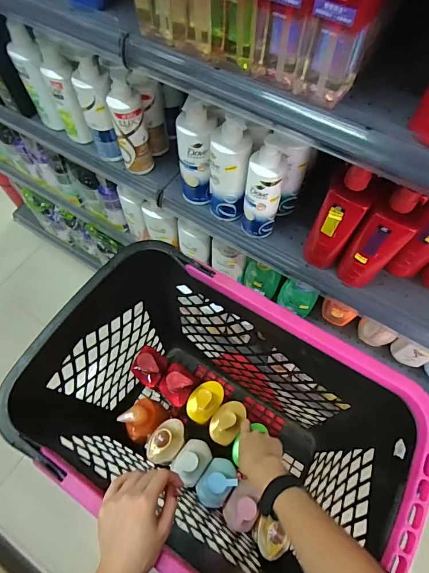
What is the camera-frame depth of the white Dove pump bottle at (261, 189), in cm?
66.1
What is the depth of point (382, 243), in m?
0.563
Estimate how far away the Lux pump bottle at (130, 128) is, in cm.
73.5
